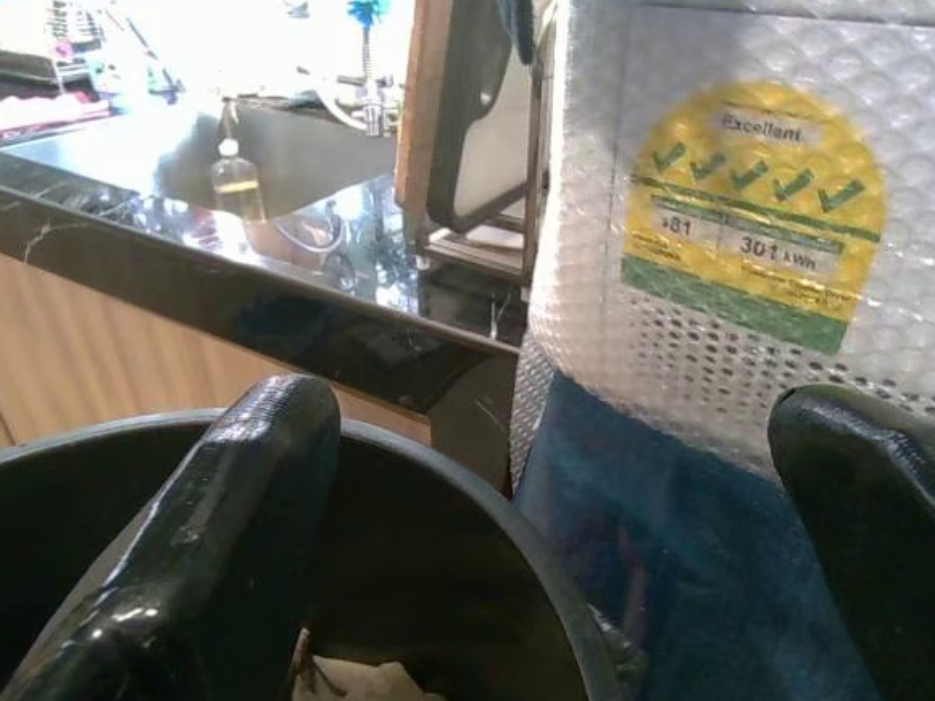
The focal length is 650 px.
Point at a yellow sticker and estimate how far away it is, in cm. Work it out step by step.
Pixel: (758, 190)
Edges: (636, 160), (875, 244)
Apparent size = √((875 − 636)² + (244 − 160)²) = 253 px
True size ≈ 8.1 cm
Distance = focal length × true size / apparent size = 650 × 8.1 / 253 = 20.8 cm
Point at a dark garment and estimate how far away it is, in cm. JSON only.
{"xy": [685, 545], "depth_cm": 31.4}
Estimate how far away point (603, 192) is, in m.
0.244
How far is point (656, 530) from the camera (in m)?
0.323
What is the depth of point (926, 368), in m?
0.202
